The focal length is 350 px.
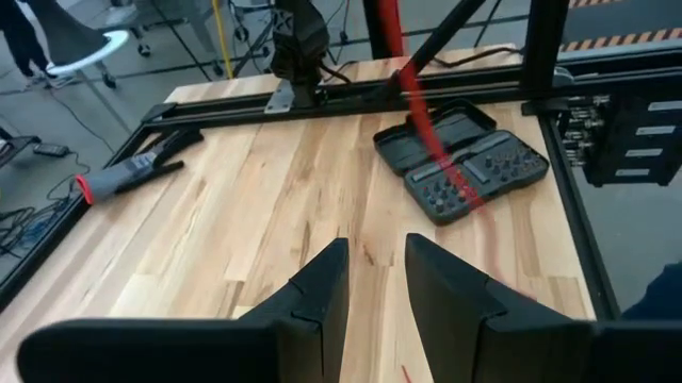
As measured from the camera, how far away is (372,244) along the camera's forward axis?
16.40 inches

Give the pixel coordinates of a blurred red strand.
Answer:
(421, 118)

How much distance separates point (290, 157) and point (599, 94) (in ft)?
1.546

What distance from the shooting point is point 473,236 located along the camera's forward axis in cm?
39.1

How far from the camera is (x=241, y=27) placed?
2.812m

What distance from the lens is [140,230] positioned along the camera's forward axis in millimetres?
531

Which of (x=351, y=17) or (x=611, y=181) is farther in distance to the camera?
(x=351, y=17)

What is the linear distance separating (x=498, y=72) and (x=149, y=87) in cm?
305.2

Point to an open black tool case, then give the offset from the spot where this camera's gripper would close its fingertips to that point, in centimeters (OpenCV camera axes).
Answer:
(464, 160), offset (14.4, -6.4, 33.3)

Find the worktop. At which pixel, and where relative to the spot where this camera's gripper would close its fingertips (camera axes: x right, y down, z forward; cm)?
(246, 214), offset (-15.1, 0.9, 39.1)

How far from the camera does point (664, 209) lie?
3.647 feet

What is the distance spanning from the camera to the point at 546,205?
39.6 centimetres

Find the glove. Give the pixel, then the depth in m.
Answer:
[129, 176], 0.603 m

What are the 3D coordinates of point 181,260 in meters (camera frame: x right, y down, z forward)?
(-0.221, 0.089, 0.469)

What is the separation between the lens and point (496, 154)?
440 millimetres

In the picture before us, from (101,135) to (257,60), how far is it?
4.141ft

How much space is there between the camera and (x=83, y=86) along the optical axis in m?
3.218

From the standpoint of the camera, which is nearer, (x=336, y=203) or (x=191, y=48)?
(x=336, y=203)

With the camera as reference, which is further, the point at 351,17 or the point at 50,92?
the point at 50,92

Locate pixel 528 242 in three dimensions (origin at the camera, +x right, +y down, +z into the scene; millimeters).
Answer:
(199, 51, 371)

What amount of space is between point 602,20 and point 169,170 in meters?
2.330
